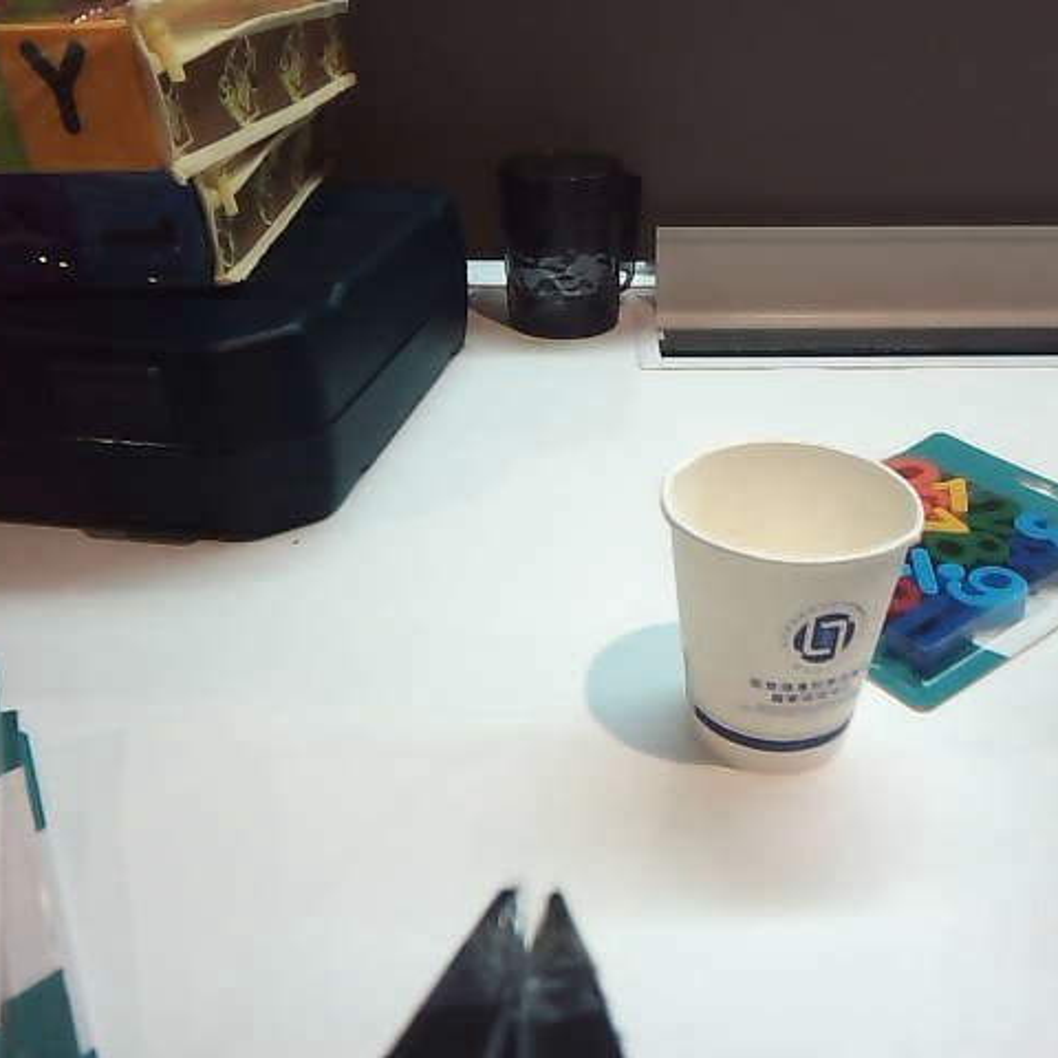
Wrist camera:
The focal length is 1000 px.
<question>What's the range from the camera to the paper cup at pixel (790, 600) in inches? Round it. Just the number.</question>
<answer>11</answer>
<question>What would the paper cup at pixel (790, 600) measure tip to tip in inches? Round it. Just the number.</question>
<answer>4</answer>
<question>More than 4.9 in wide: is that true of the paper cup at pixel (790, 600)?</question>
<answer>No</answer>
<question>the depth at the letter card at pixel (1003, 567) in inches? Round it. Just the number.</question>
<answer>16</answer>
